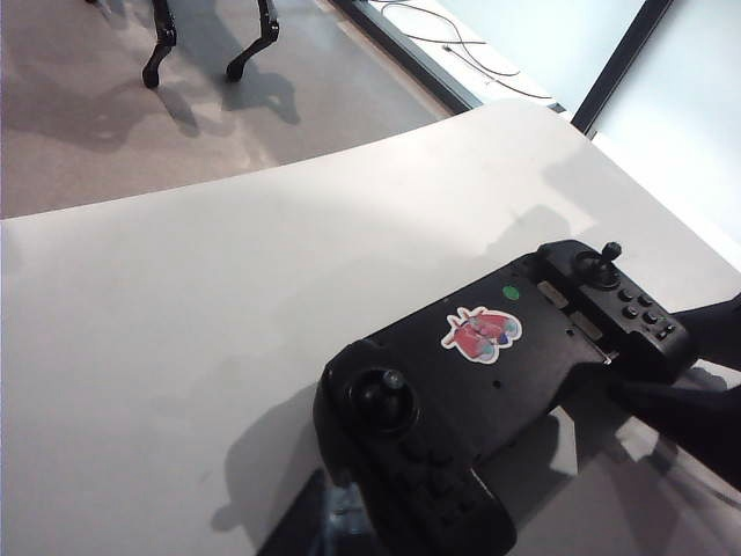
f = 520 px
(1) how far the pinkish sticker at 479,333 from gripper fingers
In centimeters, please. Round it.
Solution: 21 centimeters
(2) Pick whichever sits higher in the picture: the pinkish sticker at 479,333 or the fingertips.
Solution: the pinkish sticker at 479,333
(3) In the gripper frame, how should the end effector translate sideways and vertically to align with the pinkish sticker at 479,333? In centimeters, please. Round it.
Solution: right: 6 centimeters; down: 9 centimeters
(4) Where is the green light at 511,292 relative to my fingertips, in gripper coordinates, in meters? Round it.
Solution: right: 0.09 meters; down: 0.09 meters; forward: 0.22 meters
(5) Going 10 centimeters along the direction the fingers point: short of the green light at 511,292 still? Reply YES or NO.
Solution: YES
